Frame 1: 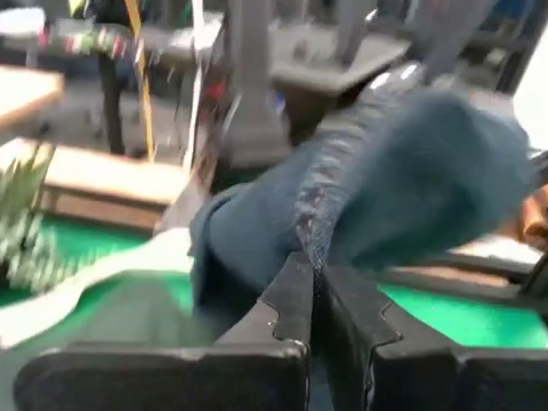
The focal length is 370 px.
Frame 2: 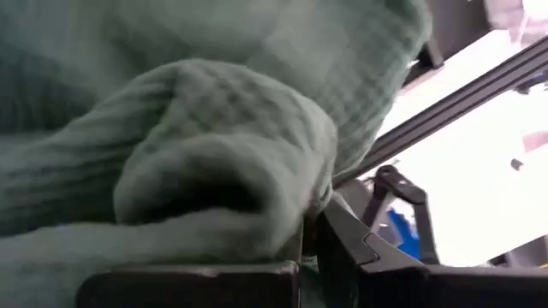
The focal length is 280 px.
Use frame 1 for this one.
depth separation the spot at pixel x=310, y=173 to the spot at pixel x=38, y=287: 21 cm
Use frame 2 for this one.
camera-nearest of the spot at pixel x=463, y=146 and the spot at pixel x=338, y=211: the spot at pixel x=338, y=211
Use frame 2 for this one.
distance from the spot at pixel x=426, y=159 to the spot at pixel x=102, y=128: 312 cm
